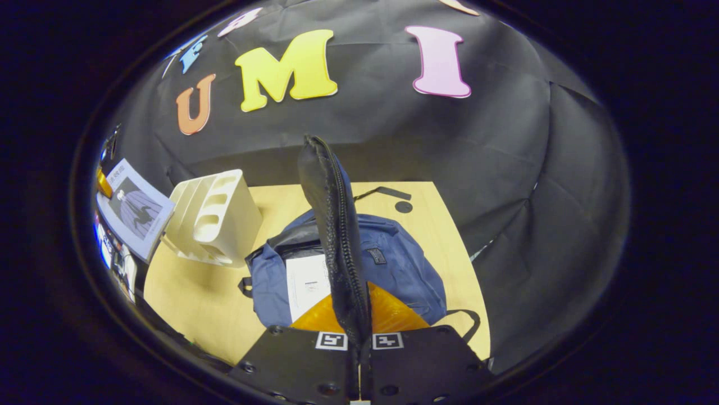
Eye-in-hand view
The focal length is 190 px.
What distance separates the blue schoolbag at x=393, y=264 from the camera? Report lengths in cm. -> 35.9 cm
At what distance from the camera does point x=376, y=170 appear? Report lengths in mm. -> 641 mm
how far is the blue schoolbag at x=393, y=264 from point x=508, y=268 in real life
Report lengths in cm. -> 63.6 cm
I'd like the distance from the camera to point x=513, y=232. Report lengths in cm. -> 57.1 cm
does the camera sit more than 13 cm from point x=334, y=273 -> No
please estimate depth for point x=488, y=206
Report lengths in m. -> 0.608 m
